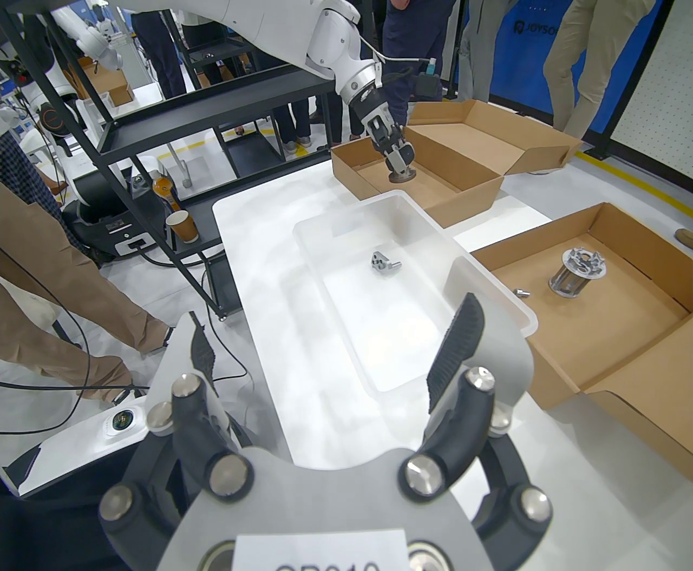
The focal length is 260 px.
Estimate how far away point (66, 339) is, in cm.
110.5
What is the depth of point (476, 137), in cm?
65.2
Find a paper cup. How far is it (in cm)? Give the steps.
Position in the image: (183, 226)
Edges: (173, 212), (194, 241)
Size in pixels = sqrt((194 - 173)**2 + (241 - 212)**2) = 36 px
Physical size ~ 11.9 cm
Depth = focal length * physical size / size in pixels = 260 * 11.9 / 36 = 85.9 cm
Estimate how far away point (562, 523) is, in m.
0.231
